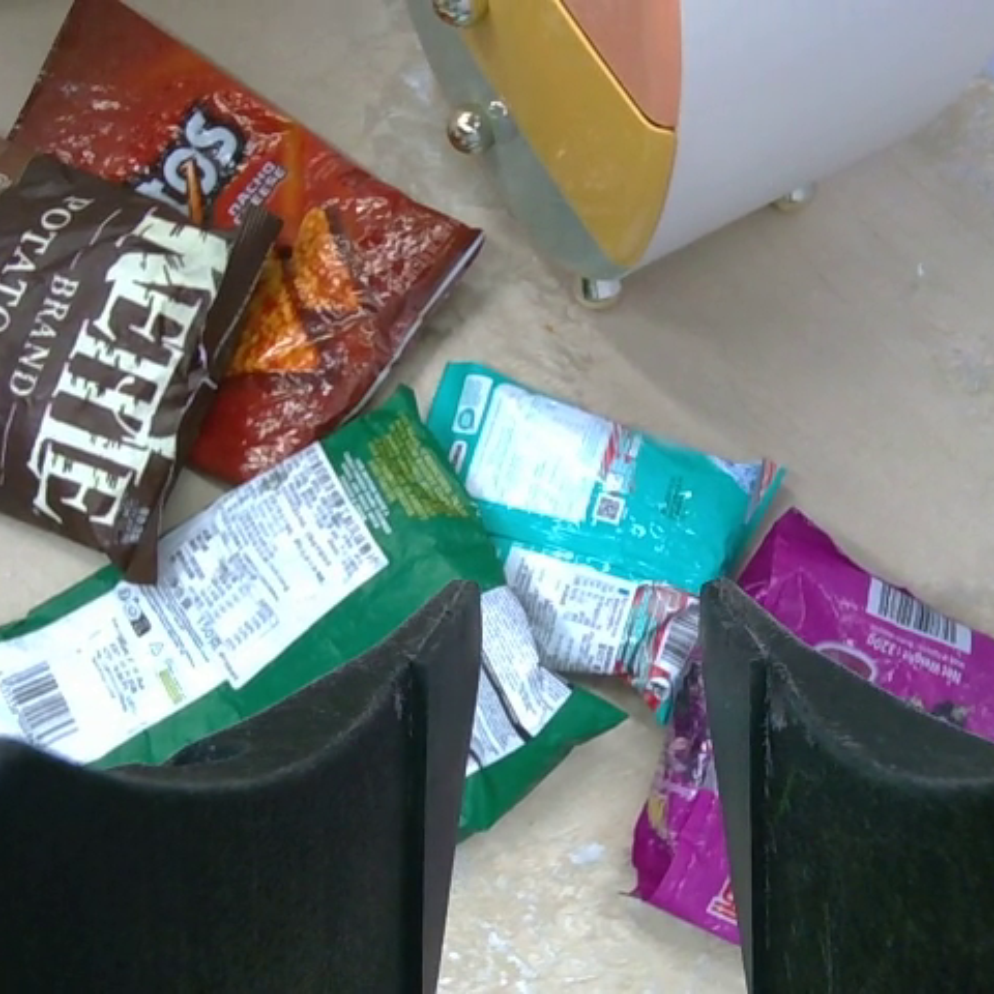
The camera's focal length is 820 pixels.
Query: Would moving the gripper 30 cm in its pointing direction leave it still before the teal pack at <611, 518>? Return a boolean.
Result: false
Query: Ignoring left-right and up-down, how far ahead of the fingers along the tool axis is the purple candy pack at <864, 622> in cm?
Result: approximately 9.5 cm
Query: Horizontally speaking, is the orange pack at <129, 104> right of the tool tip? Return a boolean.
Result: false
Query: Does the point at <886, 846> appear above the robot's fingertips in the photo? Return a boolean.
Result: false
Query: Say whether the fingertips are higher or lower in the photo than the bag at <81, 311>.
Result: lower
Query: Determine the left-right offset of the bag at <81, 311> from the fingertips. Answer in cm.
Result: 21.9 cm left
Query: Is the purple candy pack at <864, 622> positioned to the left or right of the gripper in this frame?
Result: right
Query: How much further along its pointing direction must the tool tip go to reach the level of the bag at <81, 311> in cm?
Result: approximately 20.0 cm
